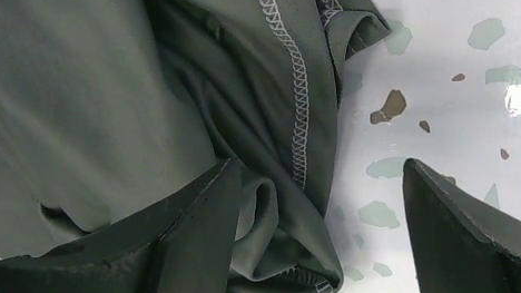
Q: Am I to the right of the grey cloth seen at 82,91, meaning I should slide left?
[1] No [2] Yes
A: 2
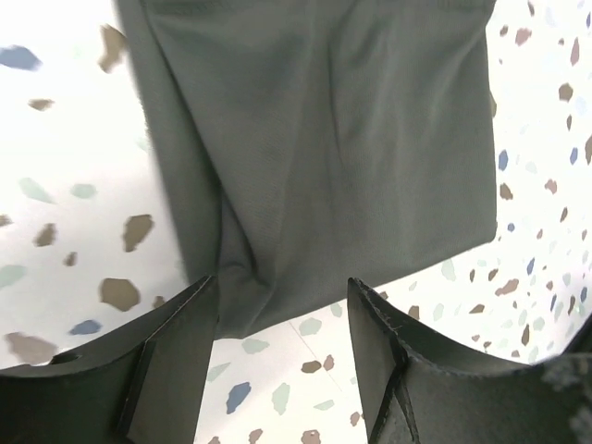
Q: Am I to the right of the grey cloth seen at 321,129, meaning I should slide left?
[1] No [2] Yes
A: 1
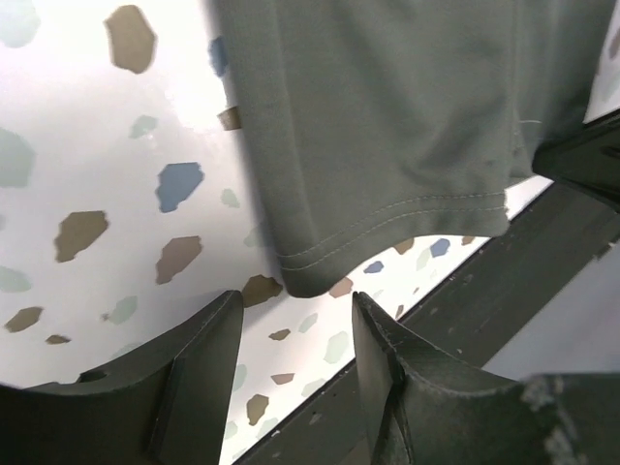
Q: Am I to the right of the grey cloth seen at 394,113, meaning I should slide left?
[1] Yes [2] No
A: 2
